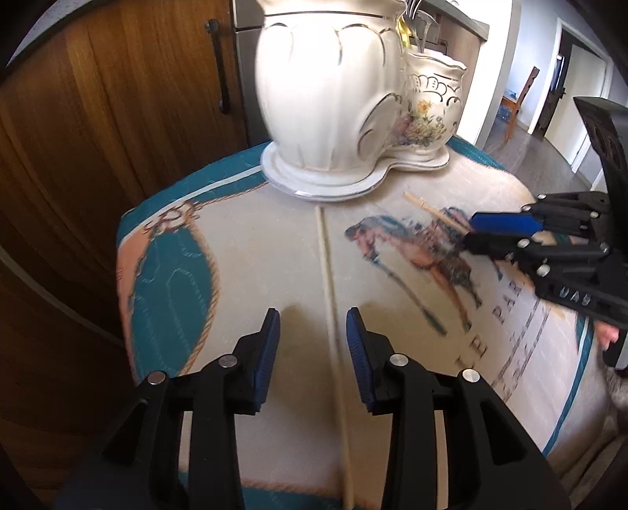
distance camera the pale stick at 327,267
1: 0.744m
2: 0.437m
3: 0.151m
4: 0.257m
3
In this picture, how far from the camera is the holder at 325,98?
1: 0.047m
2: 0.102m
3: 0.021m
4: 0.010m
2
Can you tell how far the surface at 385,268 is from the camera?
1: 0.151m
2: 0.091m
1
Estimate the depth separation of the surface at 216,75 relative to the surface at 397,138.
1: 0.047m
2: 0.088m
2
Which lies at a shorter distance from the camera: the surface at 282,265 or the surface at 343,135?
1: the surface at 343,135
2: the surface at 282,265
1
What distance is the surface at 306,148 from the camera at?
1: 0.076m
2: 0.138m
2
